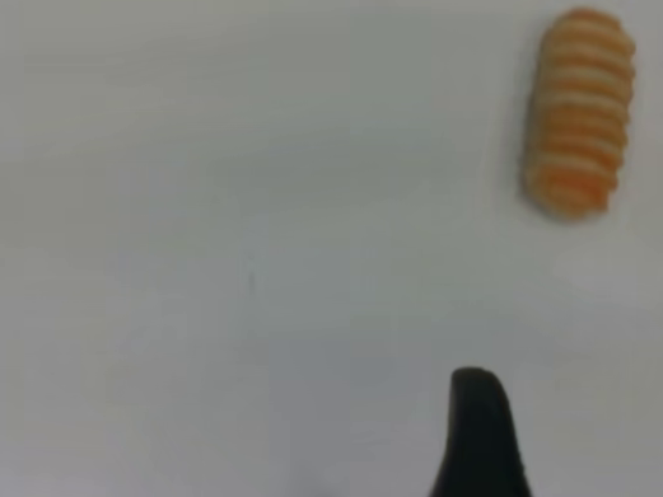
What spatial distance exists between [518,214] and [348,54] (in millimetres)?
170

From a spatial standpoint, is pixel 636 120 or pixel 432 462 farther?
pixel 636 120

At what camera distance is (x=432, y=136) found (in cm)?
53.9

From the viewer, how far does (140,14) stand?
58.7 centimetres

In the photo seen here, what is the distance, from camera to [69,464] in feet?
1.592

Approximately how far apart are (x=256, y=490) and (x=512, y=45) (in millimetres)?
350

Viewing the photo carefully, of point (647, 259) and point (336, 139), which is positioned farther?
point (336, 139)

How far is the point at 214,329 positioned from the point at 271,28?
8.96 inches

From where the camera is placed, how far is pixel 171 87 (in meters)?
0.565

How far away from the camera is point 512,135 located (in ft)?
1.753

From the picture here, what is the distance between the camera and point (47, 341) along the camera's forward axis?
511 millimetres

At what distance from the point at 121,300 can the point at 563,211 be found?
291 mm

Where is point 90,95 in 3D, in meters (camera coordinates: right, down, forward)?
(-0.172, -0.109, 0.567)

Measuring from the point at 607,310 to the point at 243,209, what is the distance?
24.7 centimetres

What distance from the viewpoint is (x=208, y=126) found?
1.815 feet

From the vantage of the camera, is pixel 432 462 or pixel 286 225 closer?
pixel 432 462

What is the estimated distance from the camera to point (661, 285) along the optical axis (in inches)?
19.42

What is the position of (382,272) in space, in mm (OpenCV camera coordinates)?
(33, 16, 510)

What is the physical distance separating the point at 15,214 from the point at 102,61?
127 mm

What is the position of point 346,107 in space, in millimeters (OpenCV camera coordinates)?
(11, -100, 550)

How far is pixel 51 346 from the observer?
20.07 inches
